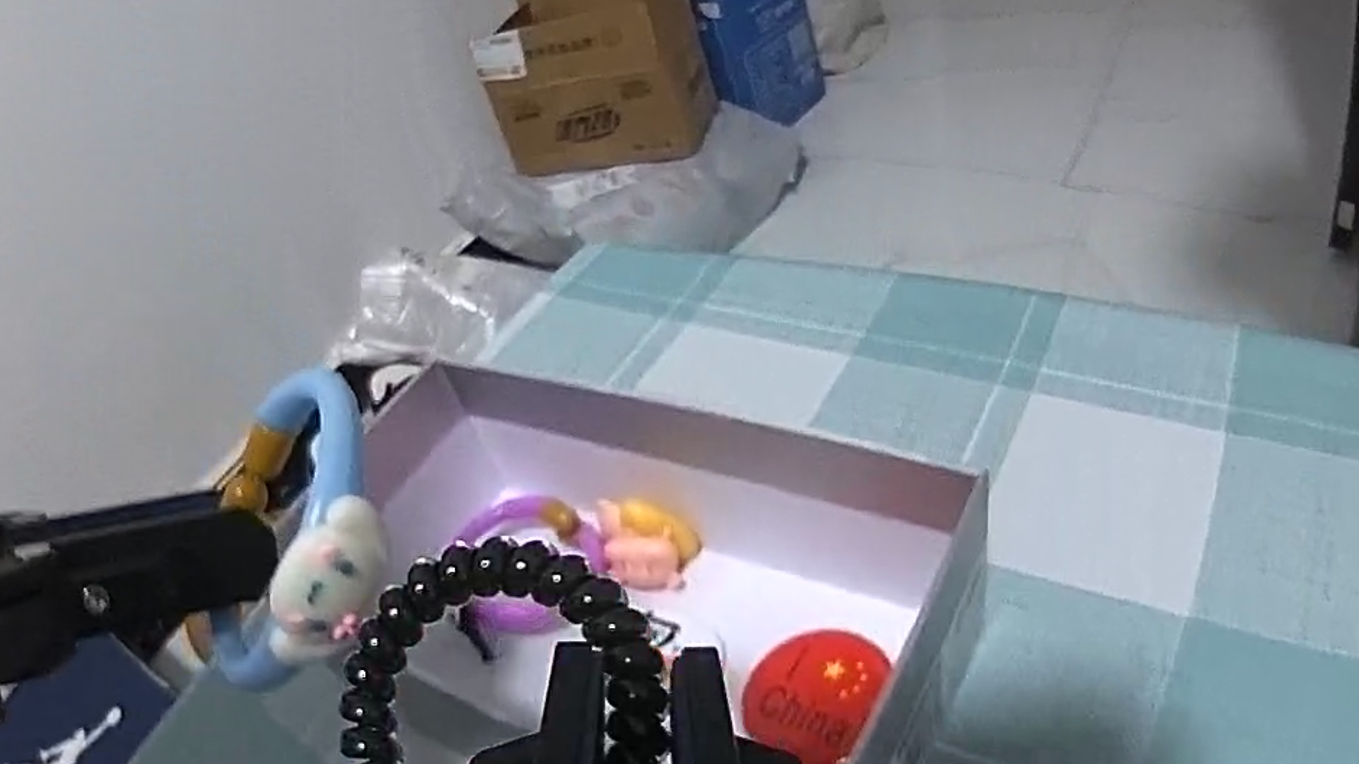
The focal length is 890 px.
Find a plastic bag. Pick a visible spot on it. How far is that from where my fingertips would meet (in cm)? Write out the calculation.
Where the fingertips would meet: at (645, 686), depth ≈ 12.9 cm
Plastic bag: at (699, 204), depth ≈ 109.4 cm
Forward = object depth − fingertip depth = 109.4 − 12.9 = 96.5 cm
Right of the fingertips ≈ 7.6 cm
Down from the fingertips ≈ -33.5 cm
Straight-line distance = √(forward² + right² + down²) = √(96.5² + 7.6² + (-33.5)²) = 102.4 cm
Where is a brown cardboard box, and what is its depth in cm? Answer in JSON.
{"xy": [595, 74], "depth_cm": 106.0}
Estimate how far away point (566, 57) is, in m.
1.053
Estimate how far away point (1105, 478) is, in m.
0.251
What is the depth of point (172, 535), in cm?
14.5
